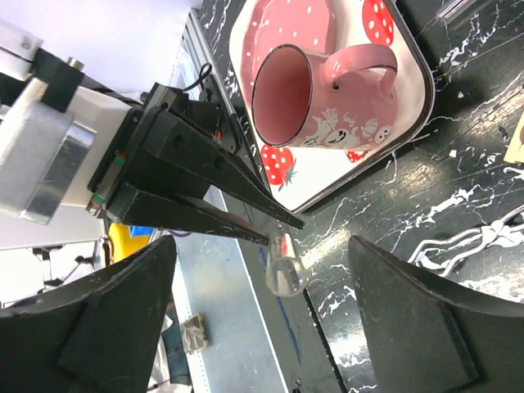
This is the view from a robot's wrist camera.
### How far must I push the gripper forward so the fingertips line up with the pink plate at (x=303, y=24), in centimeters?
35.0 cm.

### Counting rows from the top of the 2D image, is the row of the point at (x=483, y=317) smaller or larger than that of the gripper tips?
Larger.

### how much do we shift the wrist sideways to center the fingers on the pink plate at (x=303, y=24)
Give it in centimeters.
Right by 5.2 cm.

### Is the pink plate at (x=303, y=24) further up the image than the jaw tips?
Yes.

